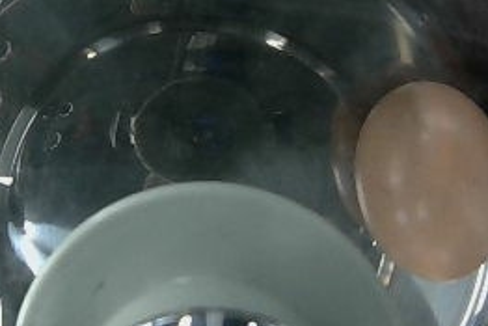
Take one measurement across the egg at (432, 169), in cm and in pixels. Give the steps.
True size ≈ 5.6 cm
Endpoints: (432, 82), (432, 278)
Size in the image = 278 − 82 = 196 px
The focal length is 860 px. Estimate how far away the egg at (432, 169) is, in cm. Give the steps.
Depth = focal length × true size ÷ size in the image = 860 × 5.6 ÷ 196 = 24.6 cm
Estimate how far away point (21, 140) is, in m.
0.243
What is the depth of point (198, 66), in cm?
27.0
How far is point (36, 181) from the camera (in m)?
0.246
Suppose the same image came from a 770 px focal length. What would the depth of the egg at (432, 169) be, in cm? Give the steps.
Depth = focal length × true size ÷ size in the image = 770 × 5.6 ÷ 196 = 22.0 cm
